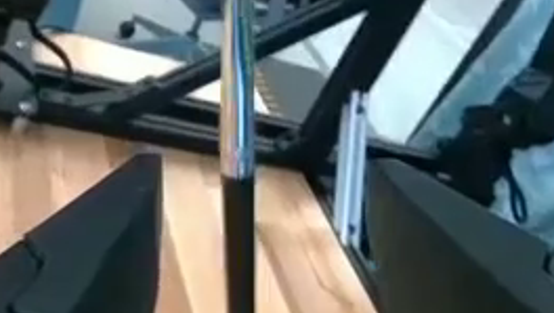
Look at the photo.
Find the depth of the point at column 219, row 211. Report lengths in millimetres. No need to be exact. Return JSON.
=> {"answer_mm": 626}
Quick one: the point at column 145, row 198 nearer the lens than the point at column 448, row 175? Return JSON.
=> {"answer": true}
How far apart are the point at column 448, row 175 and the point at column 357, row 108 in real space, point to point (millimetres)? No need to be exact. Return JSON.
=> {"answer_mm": 231}
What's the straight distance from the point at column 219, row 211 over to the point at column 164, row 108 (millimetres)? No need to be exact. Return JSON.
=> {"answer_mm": 135}
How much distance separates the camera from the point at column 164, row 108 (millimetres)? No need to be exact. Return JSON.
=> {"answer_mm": 694}
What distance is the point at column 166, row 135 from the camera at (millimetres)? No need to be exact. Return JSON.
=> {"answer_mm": 667}
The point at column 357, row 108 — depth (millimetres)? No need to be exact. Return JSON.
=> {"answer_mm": 697}
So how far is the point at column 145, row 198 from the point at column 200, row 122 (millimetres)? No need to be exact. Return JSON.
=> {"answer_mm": 630}
